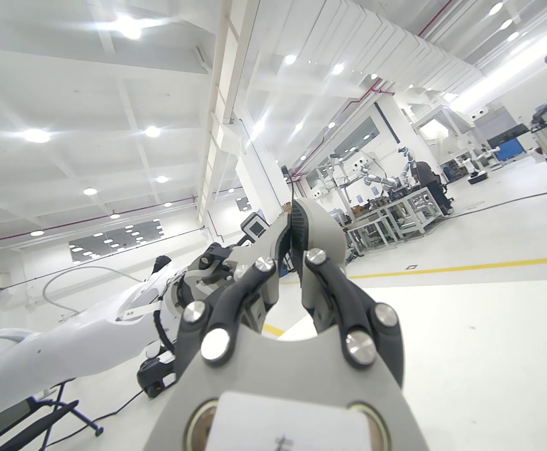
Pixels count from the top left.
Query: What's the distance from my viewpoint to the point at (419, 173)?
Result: 3.93 meters
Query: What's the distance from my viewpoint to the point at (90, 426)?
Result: 2.04 meters
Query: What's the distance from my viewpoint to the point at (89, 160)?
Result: 3.80 meters
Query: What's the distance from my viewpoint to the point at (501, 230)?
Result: 2.31 meters
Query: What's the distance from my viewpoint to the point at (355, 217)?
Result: 4.28 meters
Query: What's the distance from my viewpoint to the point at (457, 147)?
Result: 5.20 meters
